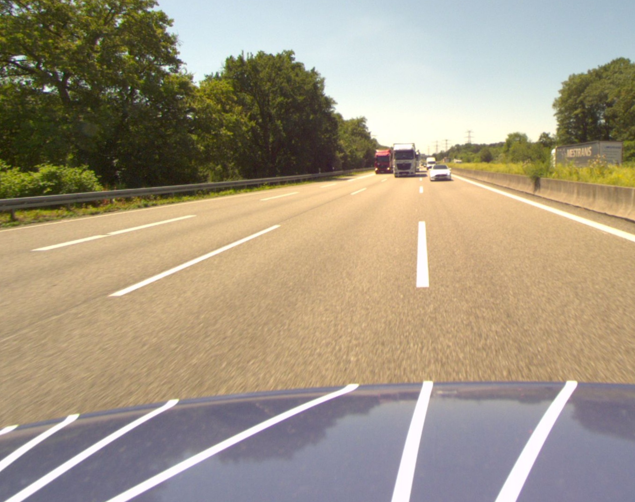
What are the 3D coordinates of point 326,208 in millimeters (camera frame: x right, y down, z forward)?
(480, -1651, 16828)

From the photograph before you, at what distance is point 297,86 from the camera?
46.8m

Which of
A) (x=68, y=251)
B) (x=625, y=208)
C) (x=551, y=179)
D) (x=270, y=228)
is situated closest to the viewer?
(x=625, y=208)

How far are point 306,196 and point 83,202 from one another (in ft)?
31.7

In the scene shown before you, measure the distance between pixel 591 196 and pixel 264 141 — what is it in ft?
155

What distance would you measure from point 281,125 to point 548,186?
3471 centimetres

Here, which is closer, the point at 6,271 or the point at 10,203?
the point at 6,271

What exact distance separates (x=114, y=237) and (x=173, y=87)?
21.3m

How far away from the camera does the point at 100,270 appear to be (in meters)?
8.58

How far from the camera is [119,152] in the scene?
3017 cm

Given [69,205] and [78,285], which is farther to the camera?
[69,205]

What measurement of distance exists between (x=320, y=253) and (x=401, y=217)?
5.11m

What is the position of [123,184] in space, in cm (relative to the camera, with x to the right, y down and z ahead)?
(-1074, -414, 2822)

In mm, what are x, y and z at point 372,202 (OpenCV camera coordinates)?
(2447, -2065, 18349)

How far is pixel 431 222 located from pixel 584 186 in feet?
16.6

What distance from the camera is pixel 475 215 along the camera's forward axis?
12181 millimetres

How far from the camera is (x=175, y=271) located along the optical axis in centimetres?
793

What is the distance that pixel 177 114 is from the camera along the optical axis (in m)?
29.8

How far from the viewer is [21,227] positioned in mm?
15373

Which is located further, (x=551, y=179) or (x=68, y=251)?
(x=551, y=179)

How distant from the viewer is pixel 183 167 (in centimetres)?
3350

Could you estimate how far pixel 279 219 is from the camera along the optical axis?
46.6 ft

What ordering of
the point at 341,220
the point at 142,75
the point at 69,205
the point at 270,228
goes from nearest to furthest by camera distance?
1. the point at 270,228
2. the point at 341,220
3. the point at 69,205
4. the point at 142,75
